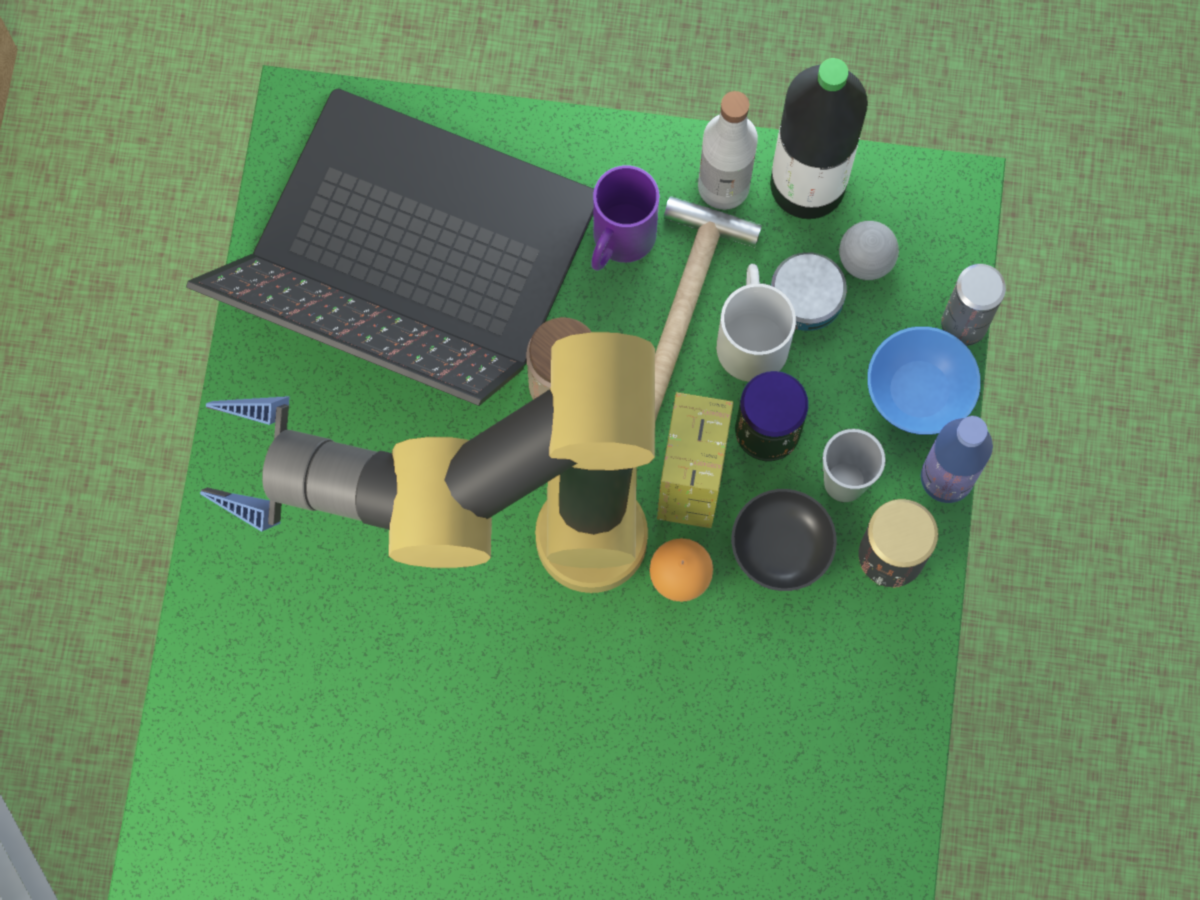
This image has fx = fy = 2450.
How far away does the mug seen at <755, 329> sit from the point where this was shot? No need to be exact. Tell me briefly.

From where the picture was taken, the mug seen at <755, 329> is about 2.8 m away.

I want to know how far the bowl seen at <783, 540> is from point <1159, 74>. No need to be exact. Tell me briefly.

A string stretched from the bowl seen at <783, 540> to point <1159, 74> would measure 1.5 m.

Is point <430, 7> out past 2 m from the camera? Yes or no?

Yes

